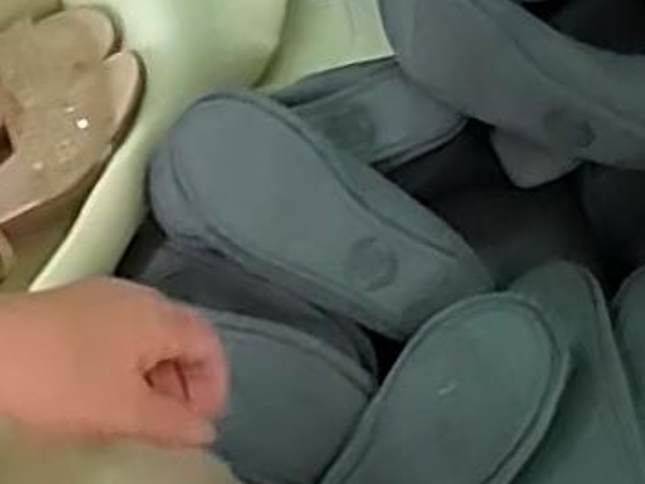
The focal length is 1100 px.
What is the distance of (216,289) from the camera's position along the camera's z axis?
810 mm

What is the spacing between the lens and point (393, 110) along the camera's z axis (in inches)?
29.55

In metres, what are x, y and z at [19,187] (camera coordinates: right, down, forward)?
(-0.223, -0.041, 0.822)

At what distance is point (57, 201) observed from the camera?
0.80 m

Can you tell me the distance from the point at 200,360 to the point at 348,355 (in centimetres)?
21.8

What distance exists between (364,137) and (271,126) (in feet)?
0.21

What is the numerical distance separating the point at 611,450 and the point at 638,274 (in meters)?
0.14

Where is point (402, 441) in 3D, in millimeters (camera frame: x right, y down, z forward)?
(49, 120, 667)

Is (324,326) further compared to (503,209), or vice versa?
(503,209)

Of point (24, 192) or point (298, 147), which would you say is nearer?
point (298, 147)

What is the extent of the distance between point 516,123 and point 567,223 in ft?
0.52

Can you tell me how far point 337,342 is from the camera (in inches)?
28.18

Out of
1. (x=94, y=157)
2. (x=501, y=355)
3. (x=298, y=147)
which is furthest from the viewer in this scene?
(x=94, y=157)

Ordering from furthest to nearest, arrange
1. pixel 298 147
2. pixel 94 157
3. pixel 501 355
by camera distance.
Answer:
pixel 94 157 → pixel 298 147 → pixel 501 355

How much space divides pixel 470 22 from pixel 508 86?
0.05 m

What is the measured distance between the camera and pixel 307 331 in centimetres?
72.6

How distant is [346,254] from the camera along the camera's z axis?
718mm

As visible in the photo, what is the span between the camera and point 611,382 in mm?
660

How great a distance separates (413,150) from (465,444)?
20.6cm

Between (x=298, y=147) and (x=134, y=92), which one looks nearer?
(x=298, y=147)

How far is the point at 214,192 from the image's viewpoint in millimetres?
739

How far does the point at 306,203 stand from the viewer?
723mm

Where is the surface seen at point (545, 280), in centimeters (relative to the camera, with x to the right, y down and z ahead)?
(14.9, 2.6, 73.1)
